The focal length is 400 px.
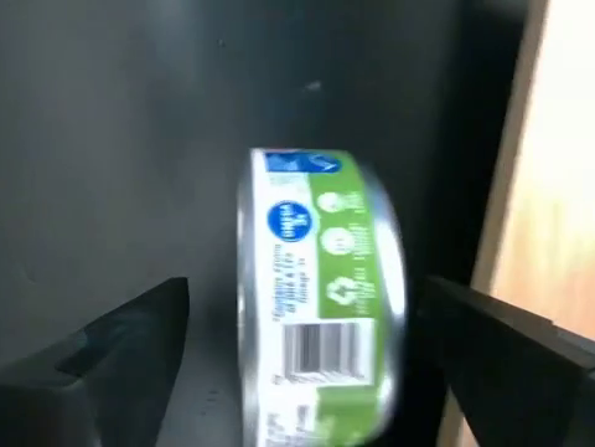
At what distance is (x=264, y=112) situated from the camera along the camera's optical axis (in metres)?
0.187

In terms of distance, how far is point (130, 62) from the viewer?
0.596 ft

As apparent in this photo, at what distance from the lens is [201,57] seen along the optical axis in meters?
0.186

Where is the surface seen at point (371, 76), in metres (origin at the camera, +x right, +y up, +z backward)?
(0.035, 0.070, -0.196)

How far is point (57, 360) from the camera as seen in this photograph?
0.060m

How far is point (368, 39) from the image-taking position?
0.198 meters

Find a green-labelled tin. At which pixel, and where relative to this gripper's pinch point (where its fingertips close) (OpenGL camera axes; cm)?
(321, 292), offset (0.1, 0.4, 2.3)

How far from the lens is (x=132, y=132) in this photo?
0.177 m

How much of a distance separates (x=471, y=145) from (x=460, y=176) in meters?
0.016

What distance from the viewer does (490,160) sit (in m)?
0.195

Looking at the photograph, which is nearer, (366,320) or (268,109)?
(366,320)

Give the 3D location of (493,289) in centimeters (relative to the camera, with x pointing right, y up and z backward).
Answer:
(6.4, -2.2, -13.5)

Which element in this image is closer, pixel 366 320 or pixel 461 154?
pixel 366 320

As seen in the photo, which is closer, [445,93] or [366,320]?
[366,320]

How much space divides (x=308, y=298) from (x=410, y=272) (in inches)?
4.29

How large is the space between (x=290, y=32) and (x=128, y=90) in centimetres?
8.1

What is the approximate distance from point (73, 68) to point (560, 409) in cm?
20.9

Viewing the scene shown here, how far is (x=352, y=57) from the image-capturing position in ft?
0.643
